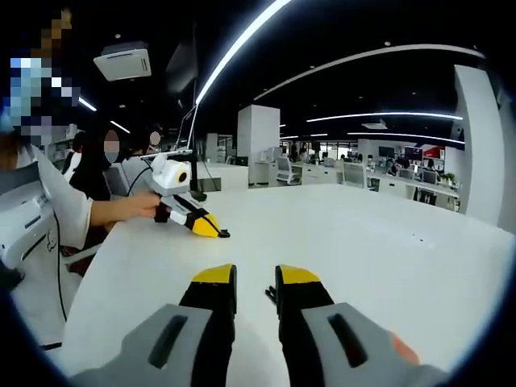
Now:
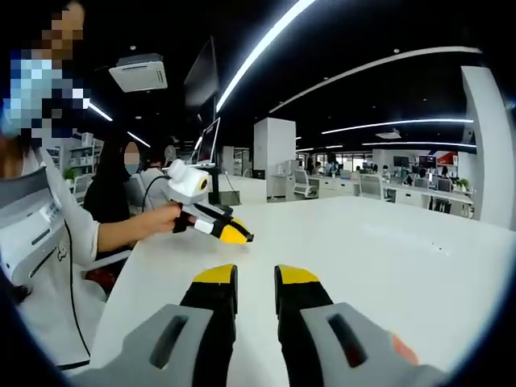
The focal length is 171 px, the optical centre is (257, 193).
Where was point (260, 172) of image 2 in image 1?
[243, 159]
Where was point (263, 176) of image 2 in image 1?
[246, 163]
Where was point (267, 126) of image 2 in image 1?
[251, 114]
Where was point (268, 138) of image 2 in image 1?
[252, 125]
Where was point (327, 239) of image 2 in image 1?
[299, 226]
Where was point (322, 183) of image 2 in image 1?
[305, 170]
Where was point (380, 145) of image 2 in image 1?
[365, 135]
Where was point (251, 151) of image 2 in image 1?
[234, 138]
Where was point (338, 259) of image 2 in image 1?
[307, 246]
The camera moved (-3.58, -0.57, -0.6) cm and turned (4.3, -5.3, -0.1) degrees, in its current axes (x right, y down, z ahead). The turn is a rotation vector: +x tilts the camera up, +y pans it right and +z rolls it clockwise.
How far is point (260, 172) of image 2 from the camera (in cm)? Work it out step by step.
Same point in image 1: (243, 159)
Lens distortion: small
Without the rotation = (243, 159) rotated by (-4.3, 5.3, 0.1) degrees = (259, 172)
Parallax in x = 259 − 260 = -1 px, too small to triangulate
Depth ≈ 520.2 cm
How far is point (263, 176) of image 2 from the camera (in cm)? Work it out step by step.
Same point in image 1: (246, 163)
Lens distortion: small
Without the rotation = (246, 163) rotated by (-4.3, 5.3, 0.1) degrees = (262, 176)
Parallax in x = 262 − 263 = -1 px, too small to triangulate
Depth ≈ 518.8 cm
